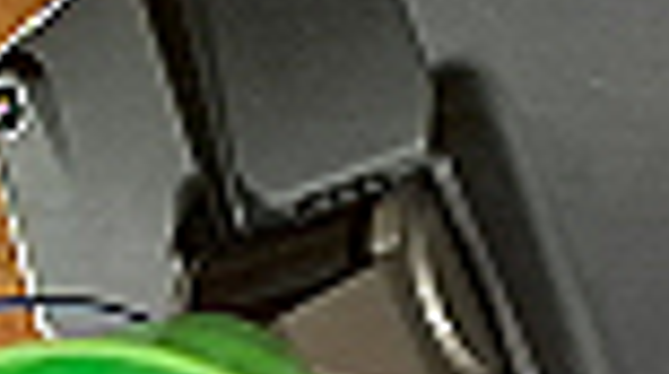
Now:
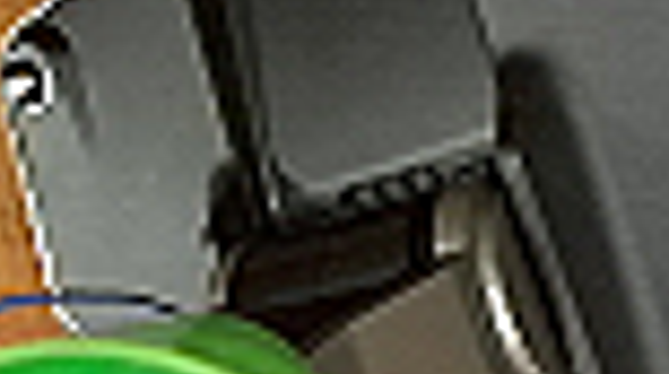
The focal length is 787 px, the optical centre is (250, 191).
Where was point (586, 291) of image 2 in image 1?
[516, 285]
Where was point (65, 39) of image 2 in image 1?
[39, 64]
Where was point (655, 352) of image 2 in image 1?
[583, 340]
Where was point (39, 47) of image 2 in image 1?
[16, 73]
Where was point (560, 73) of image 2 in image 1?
[486, 83]
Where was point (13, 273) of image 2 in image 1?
[4, 296]
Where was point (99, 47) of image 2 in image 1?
[72, 72]
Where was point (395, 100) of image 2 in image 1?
[344, 112]
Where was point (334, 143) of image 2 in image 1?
[291, 156]
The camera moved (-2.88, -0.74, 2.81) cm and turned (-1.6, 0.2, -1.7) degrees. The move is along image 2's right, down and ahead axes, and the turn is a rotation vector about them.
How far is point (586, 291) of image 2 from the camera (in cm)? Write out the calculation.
Match in image 1: (516, 285)
Lens distortion: small
Without the rotation = (516, 285) rotated by (1.6, -0.2, 1.7) degrees = (510, 270)
Parallax in x = 510 - 586 = -76 px
Pixels from centre = 510 - 250 = 260 px
Depth = (focal length * move right - pixels from centre * move ahead) / parallax = (787 * (-2.88) - 260 * 2.81) / (-76) = (-2266.56 - 730.6) / (-76) = -2997.16 / (-76) = 39.4 cm
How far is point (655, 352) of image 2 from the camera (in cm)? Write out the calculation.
Match in image 1: (583, 340)
Lens distortion: small
Without the rotation = (583, 340) rotated by (1.6, -0.2, 1.7) degrees = (574, 327)
Parallax in x = 574 - 655 = -81 px
Pixels from centre = 574 - 250 = 324 px
Depth = (focal length * move right - pixels from centre * move ahead) / parallax = (787 * (-2.88) - 324 * 2.81) / (-81) = (-2266.56 - 910.44) / (-81) = -3177 / (-81) = 39.2 cm
